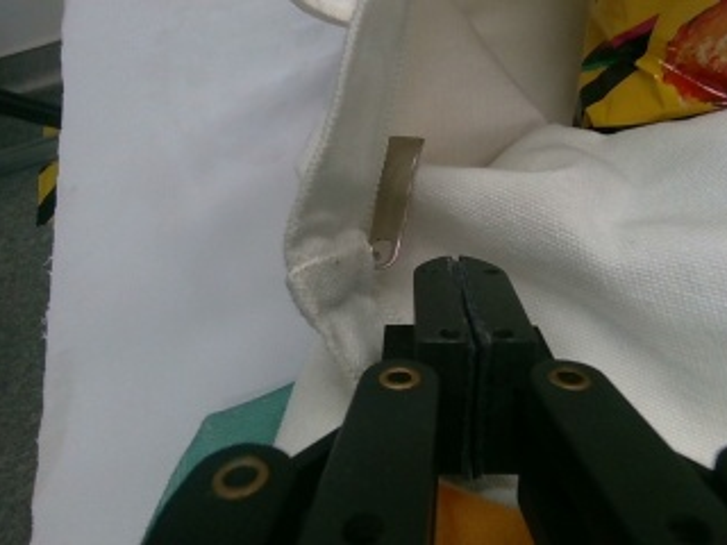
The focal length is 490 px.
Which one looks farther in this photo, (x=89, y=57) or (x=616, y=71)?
(x=89, y=57)

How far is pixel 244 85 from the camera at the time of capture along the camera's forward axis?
0.205 m

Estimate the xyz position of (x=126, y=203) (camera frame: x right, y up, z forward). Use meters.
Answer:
(-0.083, 0.024, 0.182)

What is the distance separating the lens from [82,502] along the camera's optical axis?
0.130m

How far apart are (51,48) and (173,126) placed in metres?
1.412

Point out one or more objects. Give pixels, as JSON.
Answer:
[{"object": "small metal clip", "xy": [396, 198]}]

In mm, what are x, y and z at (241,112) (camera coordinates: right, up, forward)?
(-47, 62, 196)

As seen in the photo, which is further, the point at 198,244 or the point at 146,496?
the point at 198,244

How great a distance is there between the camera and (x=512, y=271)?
4.11 inches

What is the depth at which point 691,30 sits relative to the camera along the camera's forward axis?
0.114m

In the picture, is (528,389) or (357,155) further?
(357,155)

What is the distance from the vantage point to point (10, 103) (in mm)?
1126

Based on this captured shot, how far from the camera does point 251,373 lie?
0.458 ft

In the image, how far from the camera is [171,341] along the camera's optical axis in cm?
14.9

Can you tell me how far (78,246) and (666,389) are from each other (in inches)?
7.09

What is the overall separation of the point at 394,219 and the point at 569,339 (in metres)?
0.048

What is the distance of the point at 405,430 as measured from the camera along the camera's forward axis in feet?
0.197

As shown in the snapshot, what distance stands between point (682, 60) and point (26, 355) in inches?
42.21
